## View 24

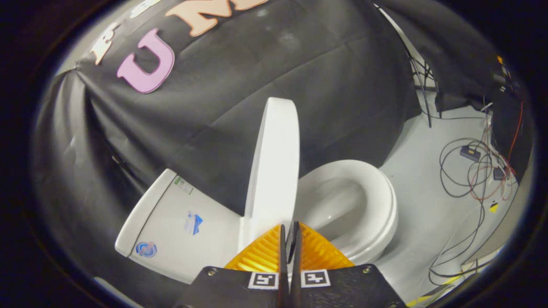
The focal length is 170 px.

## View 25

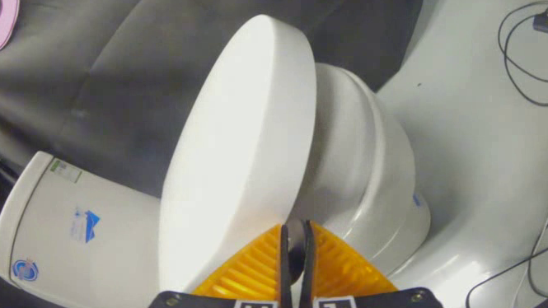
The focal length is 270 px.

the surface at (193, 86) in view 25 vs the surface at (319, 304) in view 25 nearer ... the surface at (319, 304) in view 25
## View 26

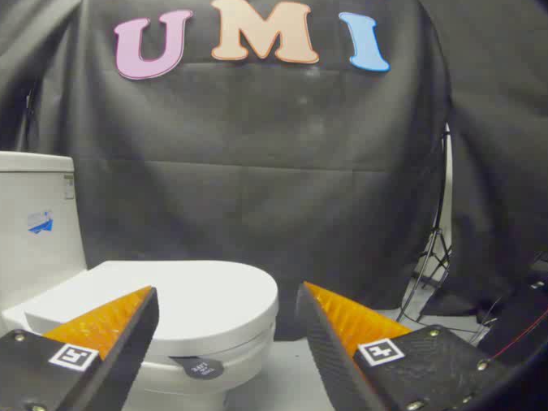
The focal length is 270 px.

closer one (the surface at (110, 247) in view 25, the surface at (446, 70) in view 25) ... the surface at (110, 247) in view 25
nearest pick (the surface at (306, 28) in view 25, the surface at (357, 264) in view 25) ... the surface at (357, 264) in view 25
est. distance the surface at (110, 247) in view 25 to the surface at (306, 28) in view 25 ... 696 mm
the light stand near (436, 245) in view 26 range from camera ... 1079 mm
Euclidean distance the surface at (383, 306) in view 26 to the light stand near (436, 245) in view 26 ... 408 mm
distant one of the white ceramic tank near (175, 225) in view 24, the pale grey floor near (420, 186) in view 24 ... the pale grey floor
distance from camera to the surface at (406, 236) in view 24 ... 435 mm
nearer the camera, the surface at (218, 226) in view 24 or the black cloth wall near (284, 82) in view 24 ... the surface at (218, 226) in view 24
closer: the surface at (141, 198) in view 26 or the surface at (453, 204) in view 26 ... the surface at (141, 198) in view 26
